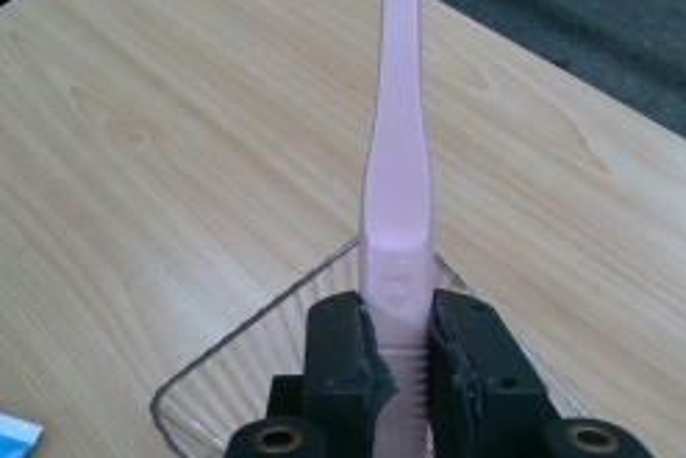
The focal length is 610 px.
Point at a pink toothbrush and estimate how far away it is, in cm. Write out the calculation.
Pixel: (398, 195)
Edges: (367, 307), (428, 308)
Span in pixels = √((428 − 367)² + (308 − 307)²) = 61 px
Real span ≈ 1.0 cm
Depth = focal length × real span ÷ span in pixels = 610 × 1.0 ÷ 61 = 10.0 cm
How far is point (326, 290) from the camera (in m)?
0.180
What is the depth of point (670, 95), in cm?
110.4
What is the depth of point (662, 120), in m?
1.081
